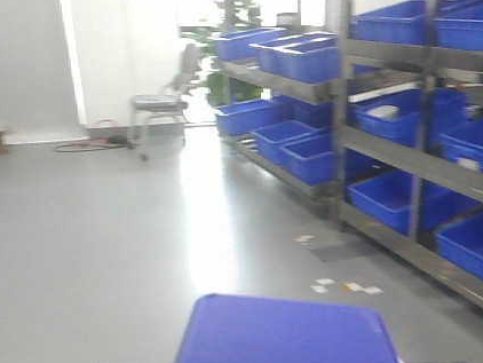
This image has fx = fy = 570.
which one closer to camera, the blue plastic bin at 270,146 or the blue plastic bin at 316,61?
The blue plastic bin at 316,61.

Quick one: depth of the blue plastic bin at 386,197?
292.3 cm.

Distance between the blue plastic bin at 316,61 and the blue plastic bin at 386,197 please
78.0 cm.

